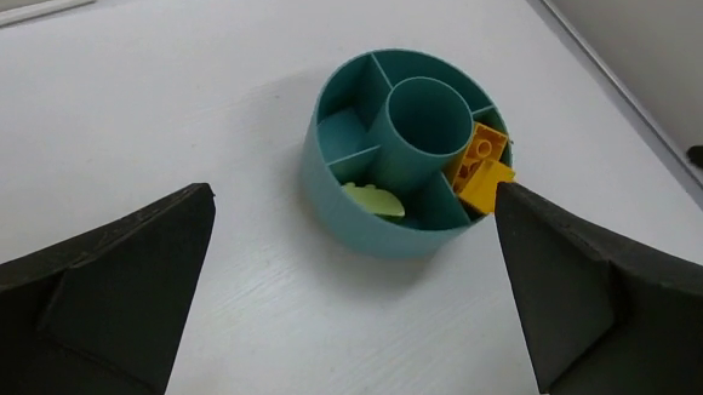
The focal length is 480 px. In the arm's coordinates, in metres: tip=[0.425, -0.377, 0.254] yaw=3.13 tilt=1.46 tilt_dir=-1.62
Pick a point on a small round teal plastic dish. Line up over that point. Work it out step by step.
Small round teal plastic dish: at (364, 143)
Where the gripper would land: (273, 330)
Error right in the picture ≈ 0.047 m
Error up in the picture ≈ 0.121 m
Picture right, in the arm's axes = (cos(yaw), sin(yaw)) = (cos(3.13), sin(3.13)) = (-1.000, 0.012)
Picture up, in the arm's axes = (-sin(yaw), cos(yaw)) = (-0.012, -1.000)
Move = error right × picture right + error up × picture up = 0.047 × (-1.000, 0.012) + 0.121 × (-0.012, -1.000) = (-0.048, -0.120) m
Target = tip + move = (0.425, -0.377) + (-0.048, -0.120) = (0.377, -0.497) m
Distance to move = √((-0.048)² + (-0.120)²) = 0.129 m
Already lined up (within 0.02 m)? 0.129 ≥ 0.02, so no
